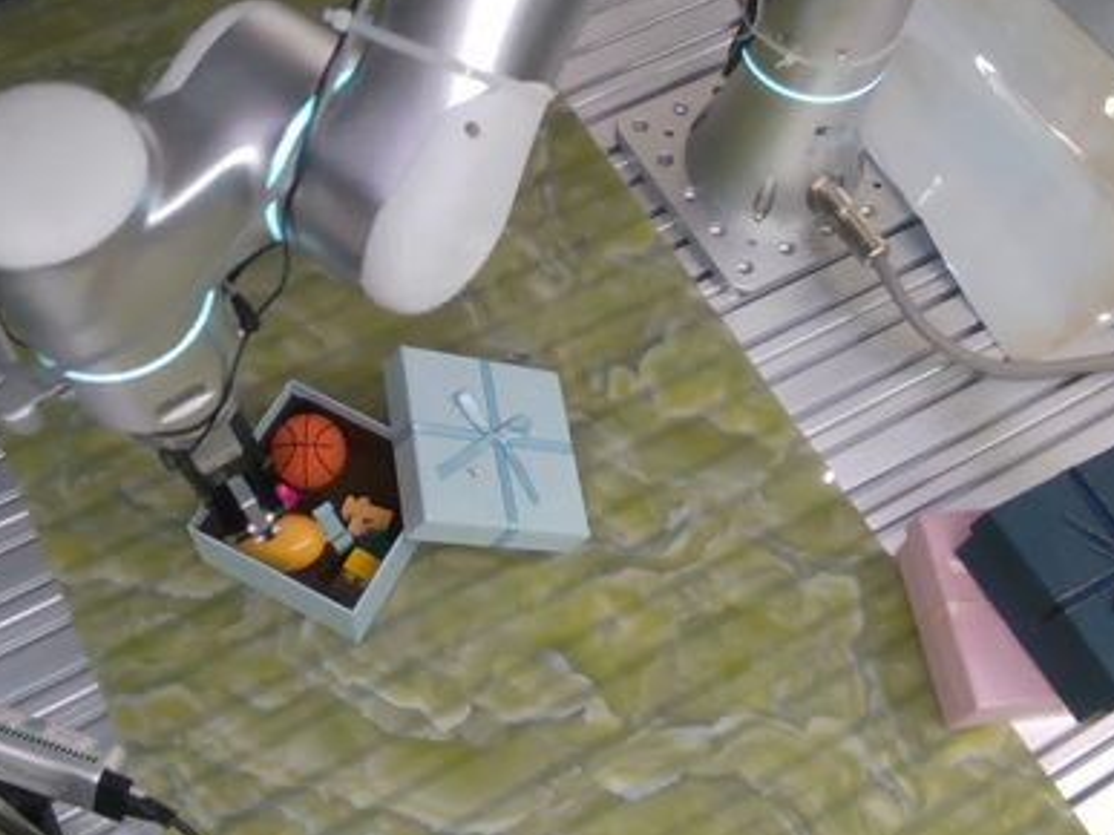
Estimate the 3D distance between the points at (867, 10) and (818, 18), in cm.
3.6
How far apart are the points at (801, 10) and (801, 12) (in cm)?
0.3
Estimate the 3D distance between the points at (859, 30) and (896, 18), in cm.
3.3
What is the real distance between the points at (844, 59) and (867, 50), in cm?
1.8
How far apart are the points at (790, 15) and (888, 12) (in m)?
0.072
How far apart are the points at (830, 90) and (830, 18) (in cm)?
7.9
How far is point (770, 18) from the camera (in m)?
1.045
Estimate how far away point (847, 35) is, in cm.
101.7
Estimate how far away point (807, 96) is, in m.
1.080
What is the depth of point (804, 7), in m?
1.009
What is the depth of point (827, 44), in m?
1.027
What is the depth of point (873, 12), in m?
0.998
